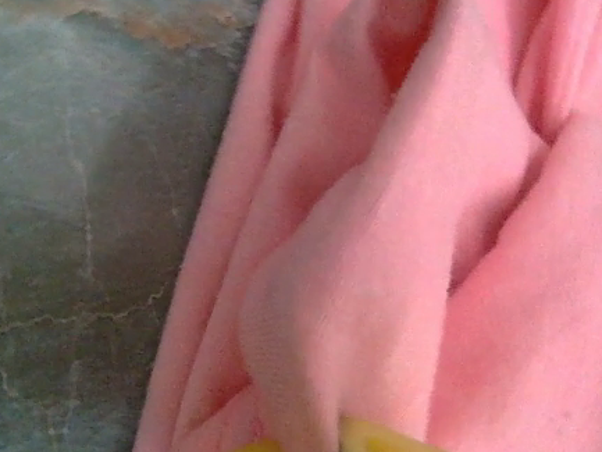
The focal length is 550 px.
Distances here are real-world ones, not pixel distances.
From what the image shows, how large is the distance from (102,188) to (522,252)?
0.090 metres

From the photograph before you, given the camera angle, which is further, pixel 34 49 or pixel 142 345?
pixel 142 345

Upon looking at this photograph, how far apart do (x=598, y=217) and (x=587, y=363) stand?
0.116 feet

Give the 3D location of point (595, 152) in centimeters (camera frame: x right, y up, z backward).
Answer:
(7.8, 1.9, -14.3)

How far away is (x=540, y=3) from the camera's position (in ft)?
0.488

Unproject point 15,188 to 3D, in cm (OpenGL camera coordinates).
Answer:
(-4.7, 0.6, -9.1)

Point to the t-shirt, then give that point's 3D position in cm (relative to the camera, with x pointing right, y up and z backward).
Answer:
[424, 230], at (2.1, -0.1, -9.4)

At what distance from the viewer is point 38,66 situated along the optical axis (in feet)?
0.293

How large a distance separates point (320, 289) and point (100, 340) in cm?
5.0

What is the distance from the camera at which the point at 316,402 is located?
0.246 feet

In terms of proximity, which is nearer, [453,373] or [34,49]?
[34,49]

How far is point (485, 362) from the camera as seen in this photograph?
0.369 ft

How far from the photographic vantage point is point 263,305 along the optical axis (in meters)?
0.080

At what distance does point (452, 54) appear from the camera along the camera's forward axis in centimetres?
9.6

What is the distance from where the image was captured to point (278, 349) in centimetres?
7.7

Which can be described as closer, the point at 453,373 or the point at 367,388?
the point at 367,388

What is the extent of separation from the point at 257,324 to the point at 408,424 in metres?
0.032

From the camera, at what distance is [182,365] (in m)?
0.111
